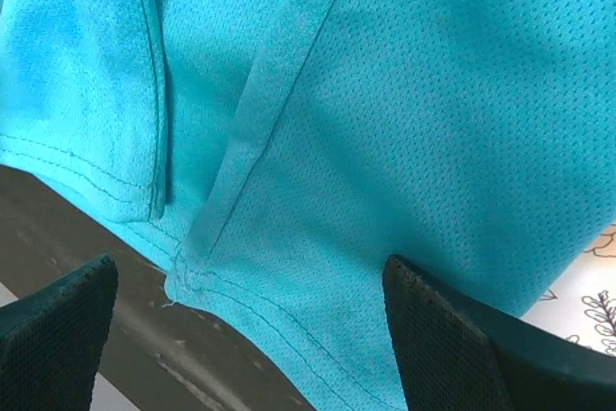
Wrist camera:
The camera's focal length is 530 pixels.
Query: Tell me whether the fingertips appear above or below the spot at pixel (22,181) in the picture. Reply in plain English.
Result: The fingertips appear below the spot at pixel (22,181) in the picture.
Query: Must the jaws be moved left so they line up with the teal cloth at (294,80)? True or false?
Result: false
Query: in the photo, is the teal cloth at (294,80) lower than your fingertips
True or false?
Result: False.
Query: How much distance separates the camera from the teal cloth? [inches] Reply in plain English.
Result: 5 inches.
